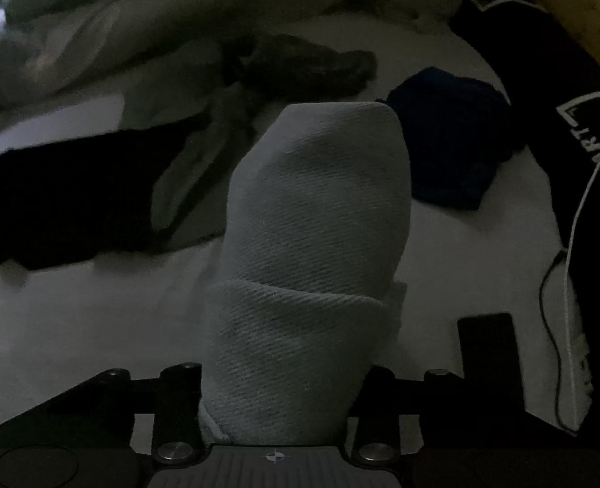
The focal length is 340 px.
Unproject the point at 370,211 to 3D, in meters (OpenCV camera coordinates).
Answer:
(0.017, -0.008, 0.082)

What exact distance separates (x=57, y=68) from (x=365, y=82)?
0.581 m

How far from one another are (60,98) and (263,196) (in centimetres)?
73.0

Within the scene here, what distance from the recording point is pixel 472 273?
331mm

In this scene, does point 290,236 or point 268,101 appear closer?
point 290,236

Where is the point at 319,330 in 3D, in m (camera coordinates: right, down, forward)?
(0.004, 0.019, 0.074)

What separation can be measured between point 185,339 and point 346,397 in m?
0.264

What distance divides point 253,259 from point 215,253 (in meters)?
0.278

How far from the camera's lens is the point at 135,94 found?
476 mm

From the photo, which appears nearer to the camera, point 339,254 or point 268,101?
point 339,254

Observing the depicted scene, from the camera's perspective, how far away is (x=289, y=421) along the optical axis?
0.070m

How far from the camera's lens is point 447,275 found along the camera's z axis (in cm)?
33.2

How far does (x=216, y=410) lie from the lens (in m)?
0.073

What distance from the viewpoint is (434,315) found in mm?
312

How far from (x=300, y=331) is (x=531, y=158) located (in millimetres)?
512

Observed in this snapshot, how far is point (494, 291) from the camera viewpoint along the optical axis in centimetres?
32.0

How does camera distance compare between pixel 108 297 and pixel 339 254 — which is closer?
pixel 339 254

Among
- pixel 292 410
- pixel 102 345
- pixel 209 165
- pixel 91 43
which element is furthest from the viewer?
pixel 91 43

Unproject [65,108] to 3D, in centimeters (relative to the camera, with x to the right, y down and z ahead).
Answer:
(-44.7, -27.4, 51.8)

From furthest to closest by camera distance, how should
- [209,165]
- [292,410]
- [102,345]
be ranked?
[209,165], [102,345], [292,410]

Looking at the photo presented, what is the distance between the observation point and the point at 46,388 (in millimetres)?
275

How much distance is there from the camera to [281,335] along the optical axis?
0.244ft

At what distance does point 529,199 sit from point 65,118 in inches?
29.89
